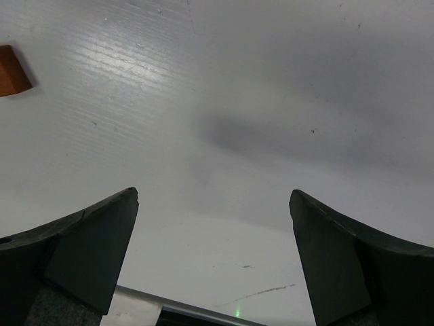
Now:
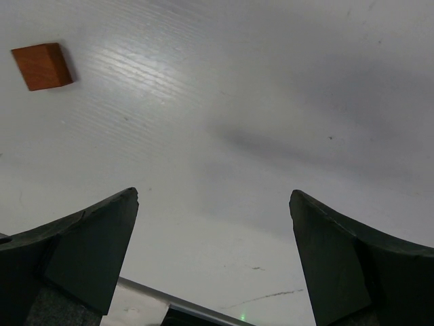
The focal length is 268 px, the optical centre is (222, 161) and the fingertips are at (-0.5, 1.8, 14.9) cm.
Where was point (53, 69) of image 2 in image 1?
[5, 74]
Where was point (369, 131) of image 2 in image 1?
[353, 122]
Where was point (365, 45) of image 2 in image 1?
[344, 29]
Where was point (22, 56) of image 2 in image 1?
out of view
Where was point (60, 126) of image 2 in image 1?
[25, 135]
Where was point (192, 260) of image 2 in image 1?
[181, 262]
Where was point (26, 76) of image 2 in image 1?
out of view
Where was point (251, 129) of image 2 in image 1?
[230, 126]
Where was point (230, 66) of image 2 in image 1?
[199, 60]
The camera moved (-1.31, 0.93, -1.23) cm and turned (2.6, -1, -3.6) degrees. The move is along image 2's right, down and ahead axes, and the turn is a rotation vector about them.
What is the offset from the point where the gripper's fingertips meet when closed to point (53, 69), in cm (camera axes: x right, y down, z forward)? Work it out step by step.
In image 1: (5, 74)
Lens distortion: small
With the camera's turn undone = (5, 74) rotated by (-2.6, 1, 3.6) degrees = (21, 75)
Disparity in x = 21 - 53 = -32 px
Pixels from centre = 21 - 222 = -201 px
Depth = (focal length * move right - pixels from centre * move ahead) / disparity = (268 * (-1.31) - (-201) * (-1.23)) / (-32) = (-351.08 - 247.23) / (-32) = -598.31 / (-32) = 18.7 cm
Right of the camera ≈ -12.0 cm
Down from the camera ≈ -6.5 cm
Offset = (right, down, depth) - fingertips = (-12.0, -6.5, 18.7) - (-0.5, 1.8, 14.9) = (-11.5, -8.3, 3.8) cm
Between the fingers? no
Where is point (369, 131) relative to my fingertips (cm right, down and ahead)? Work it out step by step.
In image 1: (353, 122)
Lens distortion: small
With the camera's turn undone = (353, 122) rotated by (-2.6, 1, 3.6) degrees = (360, 143)
Disparity in y = 143 - 131 = 12 px
Pixels from centre = 143 - 161 = -18 px
Depth = (focal length * move down - pixels from centre * move ahead) / disparity = (268 * 0.93 - (-18) * (-1.23)) / 12 = (249.24 - 22.14) / 12 = 227.1 / 12 = 18.9 cm
Right of the camera ≈ 10.5 cm
Down from the camera ≈ -2.2 cm
Offset = (right, down, depth) - fingertips = (10.5, -2.2, 18.9) - (-0.5, 1.8, 14.9) = (11.0, -4.0, 4.0) cm
Between the fingers? no
